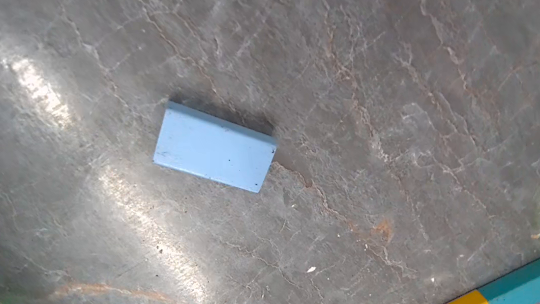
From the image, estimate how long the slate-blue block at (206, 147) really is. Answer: 5.9 cm
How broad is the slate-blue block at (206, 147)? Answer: 3.0 cm
